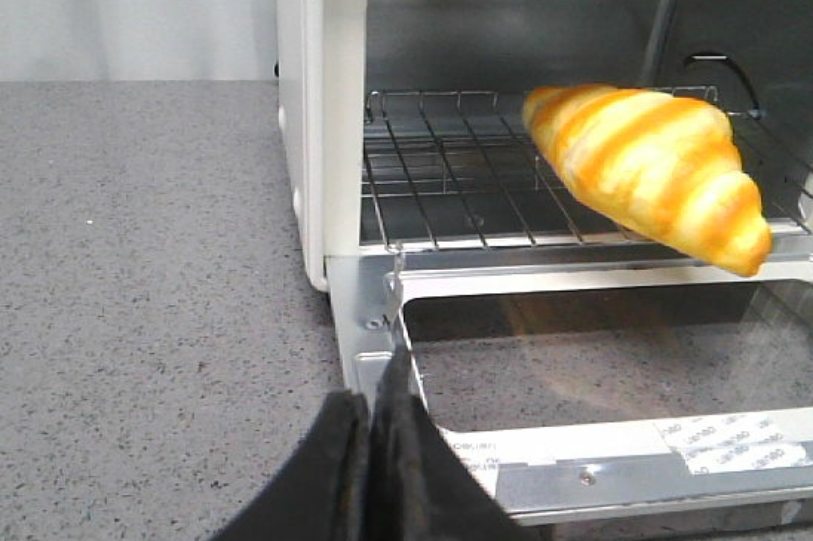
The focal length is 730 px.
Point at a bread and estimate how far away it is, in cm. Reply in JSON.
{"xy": [649, 157], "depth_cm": 32.6}
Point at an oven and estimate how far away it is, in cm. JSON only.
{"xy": [632, 390], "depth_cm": 35.9}
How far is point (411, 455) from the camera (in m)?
0.10
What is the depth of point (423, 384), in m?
0.36
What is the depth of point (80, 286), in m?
0.41
